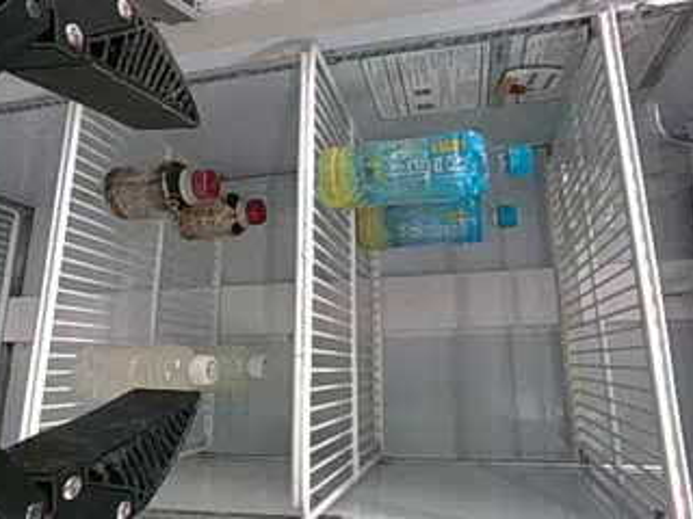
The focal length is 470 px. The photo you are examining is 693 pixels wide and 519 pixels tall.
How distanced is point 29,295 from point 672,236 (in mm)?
1138

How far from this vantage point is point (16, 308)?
0.92 meters

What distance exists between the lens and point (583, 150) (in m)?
0.52

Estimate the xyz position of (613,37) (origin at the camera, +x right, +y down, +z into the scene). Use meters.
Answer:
(0.235, -0.195, 0.397)

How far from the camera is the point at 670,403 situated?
1.094 ft

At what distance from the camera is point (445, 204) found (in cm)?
59.4

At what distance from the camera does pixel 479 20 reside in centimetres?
45.8

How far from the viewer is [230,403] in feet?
2.54

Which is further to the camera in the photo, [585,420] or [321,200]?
[585,420]

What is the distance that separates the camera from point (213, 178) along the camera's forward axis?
1.853 feet

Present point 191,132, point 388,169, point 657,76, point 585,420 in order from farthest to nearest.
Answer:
point 191,132 > point 585,420 > point 657,76 > point 388,169

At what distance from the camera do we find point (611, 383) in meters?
0.47

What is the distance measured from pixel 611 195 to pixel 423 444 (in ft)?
1.45

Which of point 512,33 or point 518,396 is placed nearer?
point 512,33

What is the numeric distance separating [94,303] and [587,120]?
2.061ft

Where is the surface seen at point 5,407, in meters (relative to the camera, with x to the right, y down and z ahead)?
(-0.635, 0.277, 0.902)

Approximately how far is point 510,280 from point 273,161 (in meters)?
0.42

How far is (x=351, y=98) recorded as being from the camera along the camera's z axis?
0.59 meters

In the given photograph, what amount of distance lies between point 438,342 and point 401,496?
0.27 metres

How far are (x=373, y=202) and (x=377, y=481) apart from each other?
1.102 feet

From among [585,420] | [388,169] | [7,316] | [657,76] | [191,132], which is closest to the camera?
[388,169]

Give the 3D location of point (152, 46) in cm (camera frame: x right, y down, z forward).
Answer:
(-5.7, -6.3, 13.9)

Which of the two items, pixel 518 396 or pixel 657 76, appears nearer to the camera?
pixel 657 76
